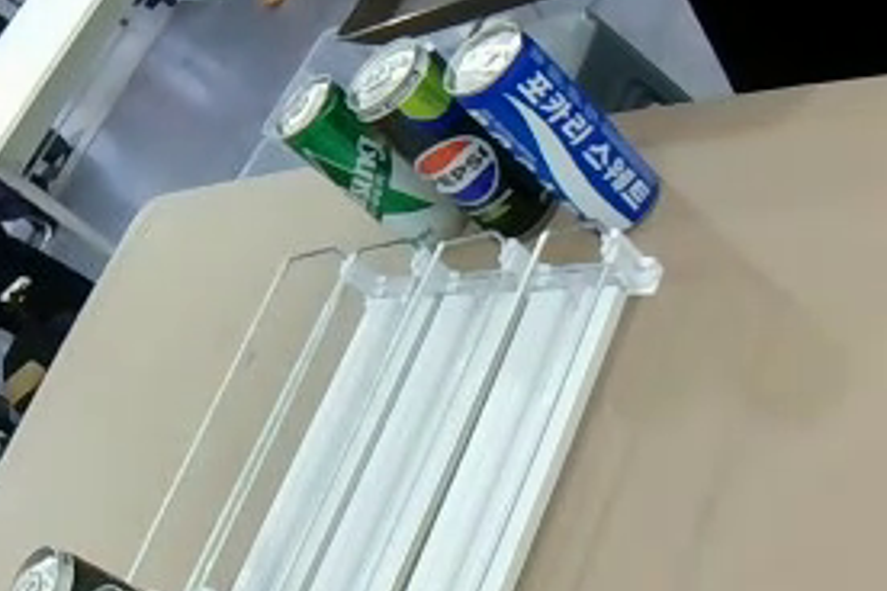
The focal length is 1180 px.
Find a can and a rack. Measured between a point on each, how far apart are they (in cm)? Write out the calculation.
Can: at (509, 78), depth ≈ 57.9 cm
Rack: at (380, 512), depth ≈ 66.2 cm
Offset in the image plane ≈ 23.5 cm
Depth offset = 66.2 − 57.9 = 8.3 cm
Distance = √(offset in the image plane² + depth offset²) = √(23.5² + 8.3²) = 24.9 cm
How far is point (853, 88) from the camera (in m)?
0.57
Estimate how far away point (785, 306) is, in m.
0.53
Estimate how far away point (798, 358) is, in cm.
51.4
